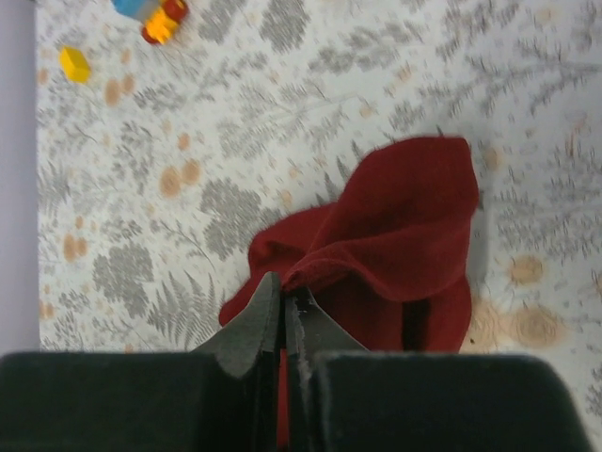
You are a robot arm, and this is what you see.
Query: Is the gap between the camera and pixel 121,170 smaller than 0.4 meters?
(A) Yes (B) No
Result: B
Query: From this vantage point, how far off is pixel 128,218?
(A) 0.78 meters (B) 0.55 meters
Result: B
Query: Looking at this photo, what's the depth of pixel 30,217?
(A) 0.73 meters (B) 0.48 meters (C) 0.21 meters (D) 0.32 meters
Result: A
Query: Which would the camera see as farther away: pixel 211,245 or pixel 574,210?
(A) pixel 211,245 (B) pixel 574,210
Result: A
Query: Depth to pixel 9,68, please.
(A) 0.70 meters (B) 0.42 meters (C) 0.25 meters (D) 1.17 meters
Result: A
